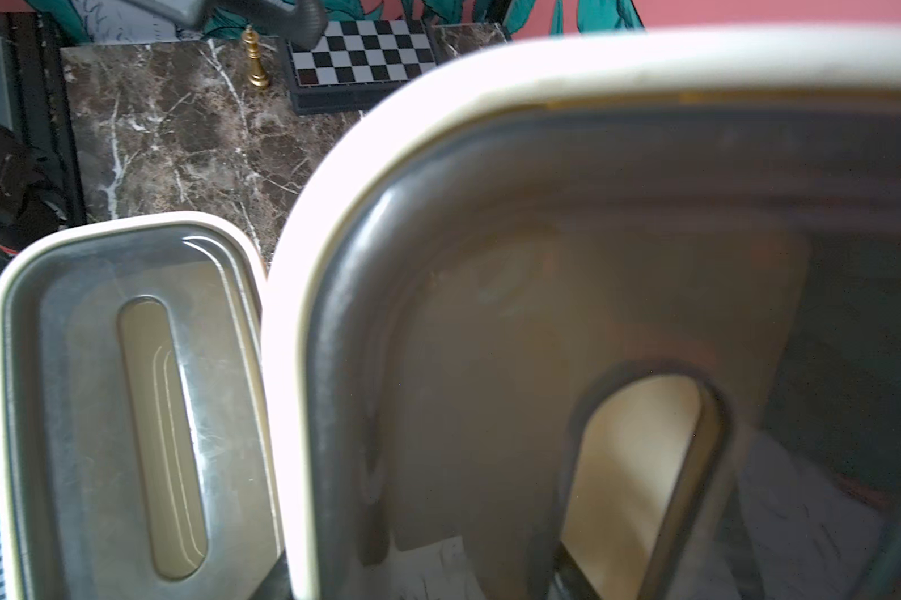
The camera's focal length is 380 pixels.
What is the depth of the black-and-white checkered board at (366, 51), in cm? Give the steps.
True span ≈ 22.3 cm
Edges: (291, 56), (430, 47)
Span in the image = √((430 − 291)² + (56 − 47)²) = 139 px
Distance from the camera = focal length × true span ÷ span in the image = 380 × 22.3 ÷ 139 = 61.0 cm
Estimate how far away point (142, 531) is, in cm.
16.4
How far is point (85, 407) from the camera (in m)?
0.171
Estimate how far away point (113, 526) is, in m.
0.163
